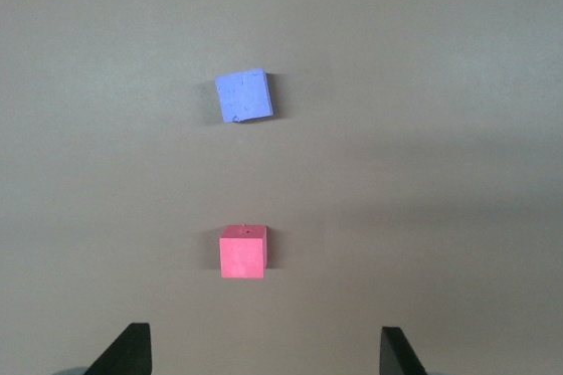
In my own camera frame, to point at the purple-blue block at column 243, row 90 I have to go up.
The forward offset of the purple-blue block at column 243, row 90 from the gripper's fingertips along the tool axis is 342mm.
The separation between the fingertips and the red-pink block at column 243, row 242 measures 378mm.
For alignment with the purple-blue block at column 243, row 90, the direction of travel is left.
